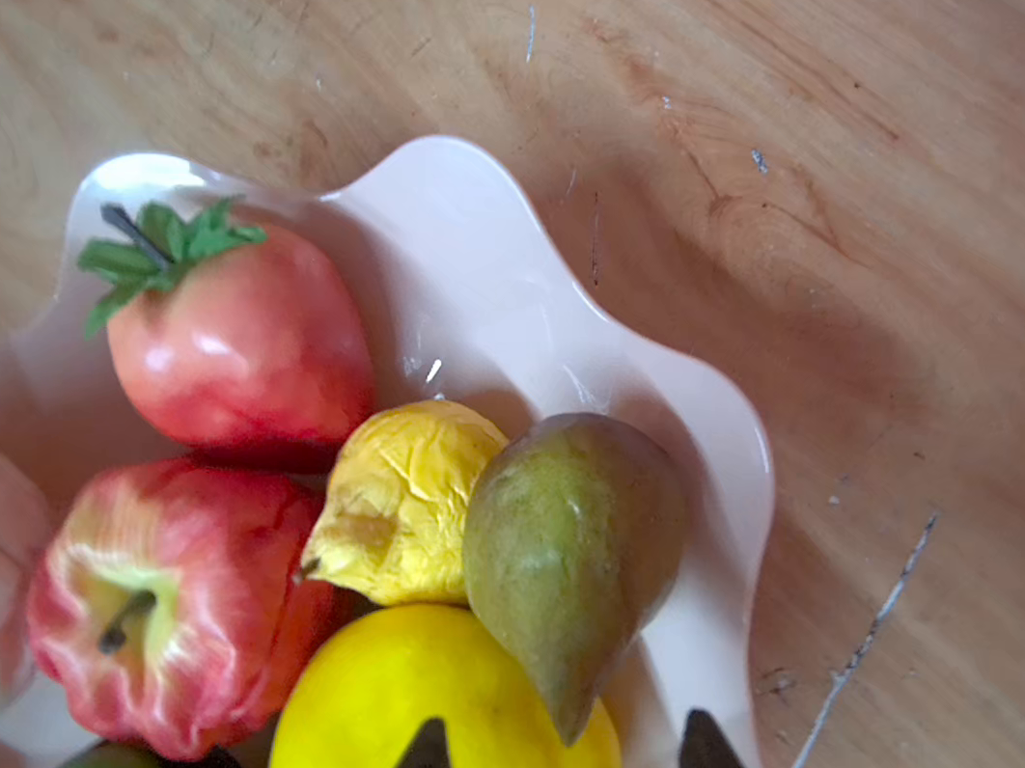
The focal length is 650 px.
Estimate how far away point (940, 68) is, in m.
0.234
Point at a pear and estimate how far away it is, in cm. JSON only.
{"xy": [578, 522], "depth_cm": 12.8}
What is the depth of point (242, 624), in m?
0.151
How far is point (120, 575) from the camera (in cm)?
14.9
